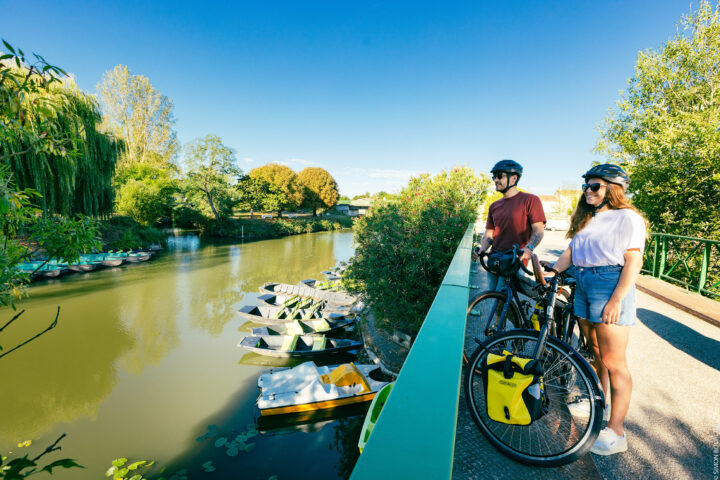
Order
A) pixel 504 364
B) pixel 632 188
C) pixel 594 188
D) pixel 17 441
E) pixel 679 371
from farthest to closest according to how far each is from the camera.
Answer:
pixel 632 188 → pixel 17 441 → pixel 679 371 → pixel 594 188 → pixel 504 364

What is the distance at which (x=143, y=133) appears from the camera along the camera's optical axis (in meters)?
42.1

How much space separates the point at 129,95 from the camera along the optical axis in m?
40.4

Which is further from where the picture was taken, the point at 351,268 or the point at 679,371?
the point at 351,268

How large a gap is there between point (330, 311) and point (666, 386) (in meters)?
11.1

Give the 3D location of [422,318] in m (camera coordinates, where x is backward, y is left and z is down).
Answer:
(-7.66, -1.52, 1.91)

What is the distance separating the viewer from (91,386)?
8602 millimetres

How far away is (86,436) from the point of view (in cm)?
684

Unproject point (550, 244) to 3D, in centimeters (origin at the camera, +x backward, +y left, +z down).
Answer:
(-1491, -901, 21)

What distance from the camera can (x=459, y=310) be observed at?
161 cm

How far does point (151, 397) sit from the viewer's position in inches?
323

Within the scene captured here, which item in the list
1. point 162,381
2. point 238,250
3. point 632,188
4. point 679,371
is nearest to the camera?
point 679,371

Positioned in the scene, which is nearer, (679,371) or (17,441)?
(679,371)

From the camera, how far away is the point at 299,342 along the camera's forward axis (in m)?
9.91

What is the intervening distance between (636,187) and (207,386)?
1492 centimetres

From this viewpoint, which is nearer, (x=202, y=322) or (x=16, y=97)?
(x=16, y=97)

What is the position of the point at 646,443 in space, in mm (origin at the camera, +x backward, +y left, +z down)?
(-2088, -1896, 1347)

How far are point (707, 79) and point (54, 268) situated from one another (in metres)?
32.2

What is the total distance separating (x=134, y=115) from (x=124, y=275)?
32112 millimetres

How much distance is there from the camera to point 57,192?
58.5 feet

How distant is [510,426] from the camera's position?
2.03m

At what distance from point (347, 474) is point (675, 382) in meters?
5.33

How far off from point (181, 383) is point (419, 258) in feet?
24.5
